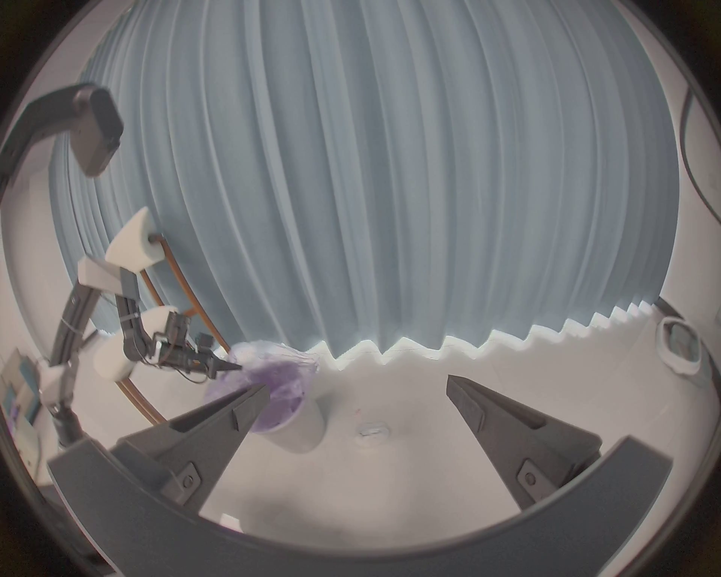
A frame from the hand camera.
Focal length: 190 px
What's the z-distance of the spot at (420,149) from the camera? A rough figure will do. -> Around 43 centimetres.
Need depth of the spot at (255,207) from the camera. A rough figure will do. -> Around 56 centimetres.
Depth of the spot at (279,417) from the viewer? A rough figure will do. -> Around 39 centimetres.
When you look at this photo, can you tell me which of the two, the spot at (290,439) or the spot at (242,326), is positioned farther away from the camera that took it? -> The spot at (242,326).
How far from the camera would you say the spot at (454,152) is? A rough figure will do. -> Around 41 centimetres.
